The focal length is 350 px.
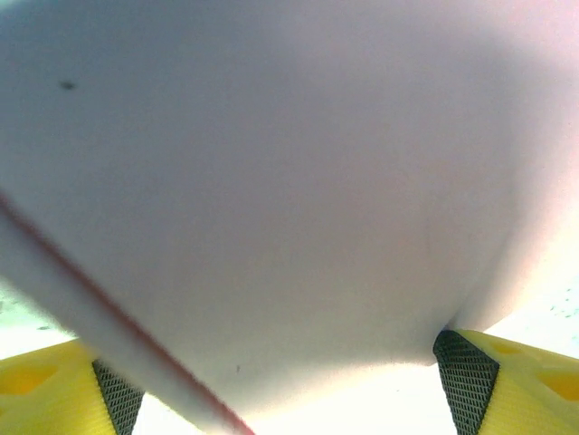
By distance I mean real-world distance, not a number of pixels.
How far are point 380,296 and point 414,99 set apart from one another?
1.84 inches

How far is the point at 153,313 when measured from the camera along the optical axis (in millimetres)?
83

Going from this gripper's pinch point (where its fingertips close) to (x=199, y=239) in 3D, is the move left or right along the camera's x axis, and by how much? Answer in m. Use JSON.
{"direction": "left", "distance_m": 0.022}

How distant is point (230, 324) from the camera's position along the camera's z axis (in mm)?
85

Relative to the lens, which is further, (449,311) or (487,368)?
(449,311)

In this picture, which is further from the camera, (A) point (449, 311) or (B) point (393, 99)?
(A) point (449, 311)

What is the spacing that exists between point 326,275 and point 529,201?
0.058 meters

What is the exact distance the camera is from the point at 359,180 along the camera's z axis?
79 millimetres

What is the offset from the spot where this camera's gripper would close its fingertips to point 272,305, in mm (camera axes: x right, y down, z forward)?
(-5, -13, -9)

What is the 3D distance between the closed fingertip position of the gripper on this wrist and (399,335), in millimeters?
28

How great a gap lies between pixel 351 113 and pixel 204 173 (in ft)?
0.113

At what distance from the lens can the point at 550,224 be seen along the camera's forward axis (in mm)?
96

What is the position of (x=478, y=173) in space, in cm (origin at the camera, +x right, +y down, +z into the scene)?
(4.5, -1.0, 8.4)

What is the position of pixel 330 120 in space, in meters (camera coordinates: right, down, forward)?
(0.009, -0.020, 0.075)

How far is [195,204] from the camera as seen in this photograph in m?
0.079

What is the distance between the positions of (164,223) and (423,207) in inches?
2.36

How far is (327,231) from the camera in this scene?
8.1cm

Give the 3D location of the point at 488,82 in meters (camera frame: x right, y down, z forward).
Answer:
(0.045, -0.030, 0.078)

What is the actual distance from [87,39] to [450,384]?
113mm

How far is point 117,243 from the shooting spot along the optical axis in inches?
3.10

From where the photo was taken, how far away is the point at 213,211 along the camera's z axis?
0.260 feet

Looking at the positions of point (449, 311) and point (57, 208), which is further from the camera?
point (449, 311)

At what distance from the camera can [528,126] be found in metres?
0.084
